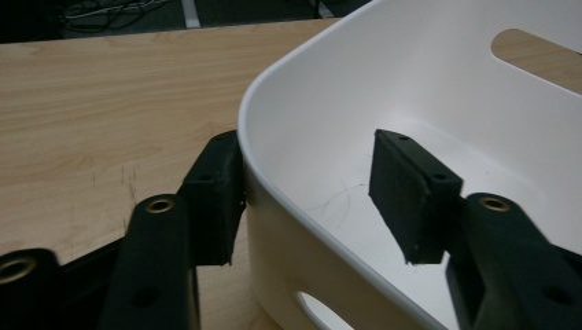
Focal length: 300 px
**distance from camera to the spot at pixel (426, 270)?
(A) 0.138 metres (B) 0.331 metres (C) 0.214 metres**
(C) 0.214 metres

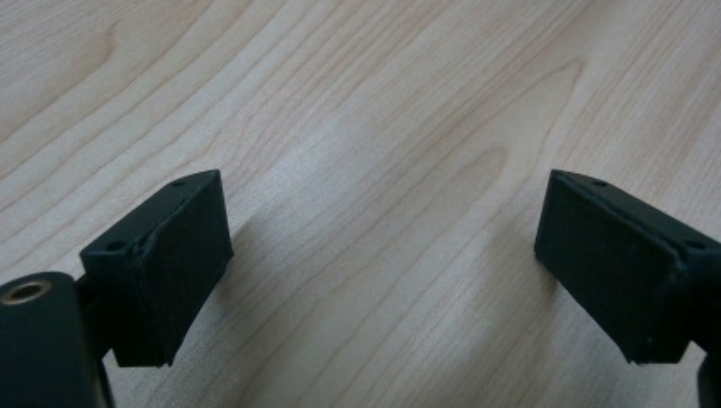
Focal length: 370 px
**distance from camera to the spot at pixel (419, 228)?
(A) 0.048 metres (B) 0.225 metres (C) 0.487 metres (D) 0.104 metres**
(D) 0.104 metres

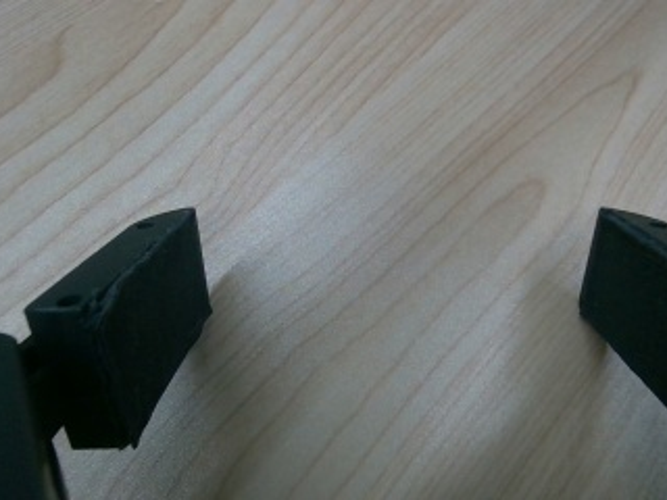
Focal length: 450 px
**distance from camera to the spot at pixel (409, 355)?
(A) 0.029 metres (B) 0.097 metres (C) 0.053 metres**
(B) 0.097 metres

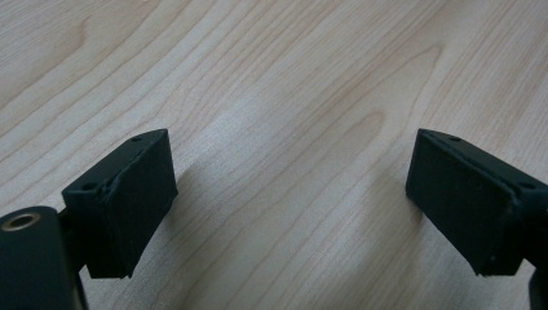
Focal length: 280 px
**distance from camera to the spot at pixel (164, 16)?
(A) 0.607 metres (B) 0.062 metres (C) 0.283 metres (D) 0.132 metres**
(D) 0.132 metres

